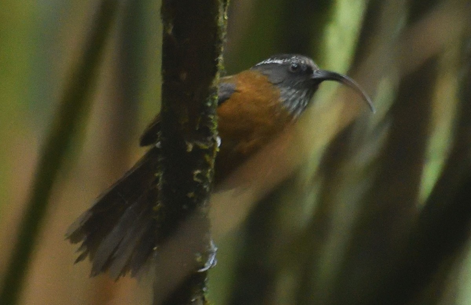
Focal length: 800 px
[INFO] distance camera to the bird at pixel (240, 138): 44.2 cm
